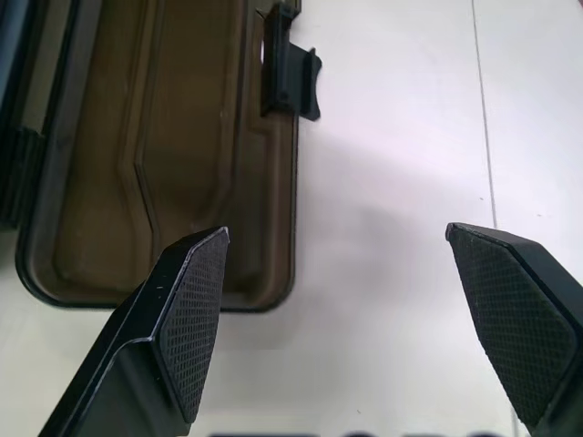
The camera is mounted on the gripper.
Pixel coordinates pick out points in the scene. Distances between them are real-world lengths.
Q: Based on this photo, what's the distance between the point at [331, 85] and the point at [193, 323]?
A: 15.0 centimeters
Q: I'd like to know the distance between the point at [249, 92] and the point at [487, 325].
A: 12.8 centimeters
Q: Measure the straight-line distance from the point at [131, 177] to the point at [534, 405].
A: 12.7 centimeters
Q: How far is the point at [331, 85] beyond the point at [202, 379] as seen from the camera?
A: 11.0 centimeters
Q: Distance from camera: which is greater, the point at [534, 405] or the point at [131, 177]?
A: The point at [131, 177]
Q: I want the one farther from the camera, the point at [249, 92] or the point at [193, 323].
A: The point at [249, 92]
Q: Find the distance between the point at [487, 325] and the camera.
A: 8.2 centimeters
